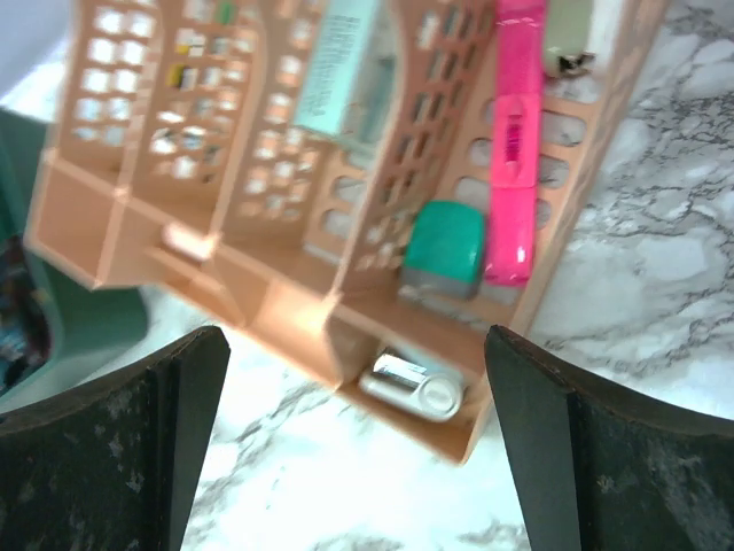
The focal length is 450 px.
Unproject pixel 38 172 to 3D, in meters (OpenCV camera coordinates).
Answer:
(-0.269, -0.086, 0.360)

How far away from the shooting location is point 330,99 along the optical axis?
240mm

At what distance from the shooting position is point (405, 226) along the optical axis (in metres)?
0.257

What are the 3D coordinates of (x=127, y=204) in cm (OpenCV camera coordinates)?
(-15.0, -4.6, 27.5)

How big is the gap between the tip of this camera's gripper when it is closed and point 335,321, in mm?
74

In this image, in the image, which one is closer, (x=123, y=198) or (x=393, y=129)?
(x=393, y=129)

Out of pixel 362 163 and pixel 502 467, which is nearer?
pixel 502 467

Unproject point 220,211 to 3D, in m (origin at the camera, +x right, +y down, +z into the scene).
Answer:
(-0.083, -0.037, 0.247)

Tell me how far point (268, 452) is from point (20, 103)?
0.443m

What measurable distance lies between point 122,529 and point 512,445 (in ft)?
0.307

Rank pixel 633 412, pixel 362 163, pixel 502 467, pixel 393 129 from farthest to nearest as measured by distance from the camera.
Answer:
pixel 362 163, pixel 502 467, pixel 393 129, pixel 633 412

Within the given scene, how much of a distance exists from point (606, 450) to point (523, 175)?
0.191 meters

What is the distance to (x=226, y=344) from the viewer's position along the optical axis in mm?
149

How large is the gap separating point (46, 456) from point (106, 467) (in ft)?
0.055

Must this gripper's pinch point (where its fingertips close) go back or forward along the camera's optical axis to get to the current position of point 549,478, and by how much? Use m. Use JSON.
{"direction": "back", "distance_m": 0.054}

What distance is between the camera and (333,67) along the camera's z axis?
9.36 inches

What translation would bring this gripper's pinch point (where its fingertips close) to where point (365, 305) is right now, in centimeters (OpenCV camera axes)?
(0.3, -0.6, 7.7)

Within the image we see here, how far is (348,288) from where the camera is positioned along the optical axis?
224 mm

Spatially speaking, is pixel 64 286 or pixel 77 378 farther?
pixel 77 378

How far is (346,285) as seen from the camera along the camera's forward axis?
22.1cm

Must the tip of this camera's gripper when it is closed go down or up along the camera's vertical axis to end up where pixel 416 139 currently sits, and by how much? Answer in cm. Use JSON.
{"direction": "up", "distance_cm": 8.8}

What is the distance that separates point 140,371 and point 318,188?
0.221 m

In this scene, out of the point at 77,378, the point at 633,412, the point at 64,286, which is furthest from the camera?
the point at 77,378

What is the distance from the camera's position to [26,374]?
0.372 m

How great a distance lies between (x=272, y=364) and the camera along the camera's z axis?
0.338 m

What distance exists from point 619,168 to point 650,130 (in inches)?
0.91

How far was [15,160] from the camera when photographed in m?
0.345
